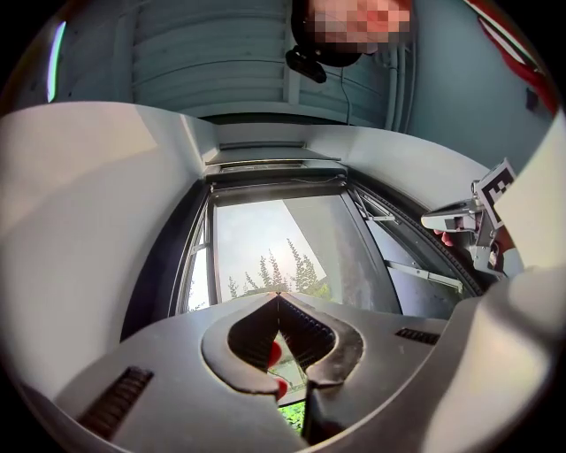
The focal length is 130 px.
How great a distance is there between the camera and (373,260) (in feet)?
1.733

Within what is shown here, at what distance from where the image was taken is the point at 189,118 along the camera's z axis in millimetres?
340

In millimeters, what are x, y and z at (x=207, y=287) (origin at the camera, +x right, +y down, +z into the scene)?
(-231, 194, 366)

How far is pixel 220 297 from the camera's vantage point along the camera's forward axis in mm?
382

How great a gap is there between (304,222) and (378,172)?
0.425 m

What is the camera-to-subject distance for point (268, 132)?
39.88 inches

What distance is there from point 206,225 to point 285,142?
1026 mm

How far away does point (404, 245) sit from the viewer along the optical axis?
1.373 ft

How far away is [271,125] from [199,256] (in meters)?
1.142

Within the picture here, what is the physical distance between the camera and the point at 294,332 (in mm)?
81

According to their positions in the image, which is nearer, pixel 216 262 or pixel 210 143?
pixel 216 262

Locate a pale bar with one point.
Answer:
(274, 166)

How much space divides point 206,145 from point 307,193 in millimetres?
577

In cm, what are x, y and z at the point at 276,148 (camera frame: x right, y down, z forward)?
(-4.5, -66.0, 104.6)

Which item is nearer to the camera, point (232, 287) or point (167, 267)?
point (167, 267)

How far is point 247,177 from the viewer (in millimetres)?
538

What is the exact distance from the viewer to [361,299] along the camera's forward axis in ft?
1.492

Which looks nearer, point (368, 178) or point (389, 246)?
point (389, 246)
